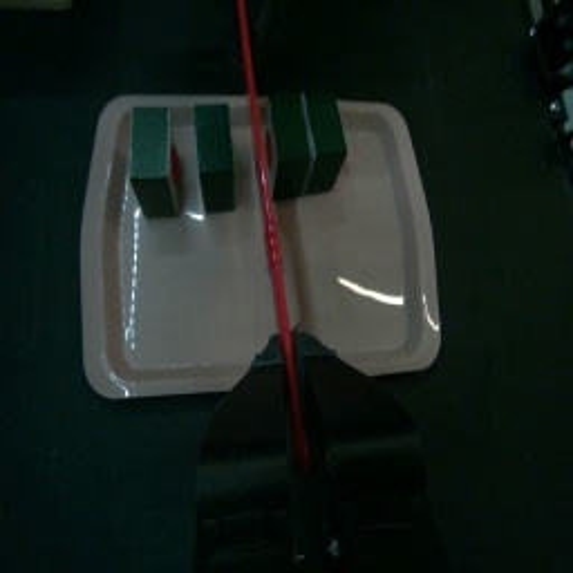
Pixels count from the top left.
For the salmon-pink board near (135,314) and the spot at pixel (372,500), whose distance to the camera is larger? It would be the salmon-pink board near (135,314).
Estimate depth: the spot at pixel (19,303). That's 18.9cm.
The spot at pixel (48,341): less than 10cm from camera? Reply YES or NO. NO
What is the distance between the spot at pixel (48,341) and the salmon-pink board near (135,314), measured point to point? Best guess: 4.6cm.
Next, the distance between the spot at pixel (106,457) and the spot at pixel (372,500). Somewhere around 15.6cm.
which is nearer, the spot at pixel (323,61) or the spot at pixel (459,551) The closer one is the spot at pixel (459,551).
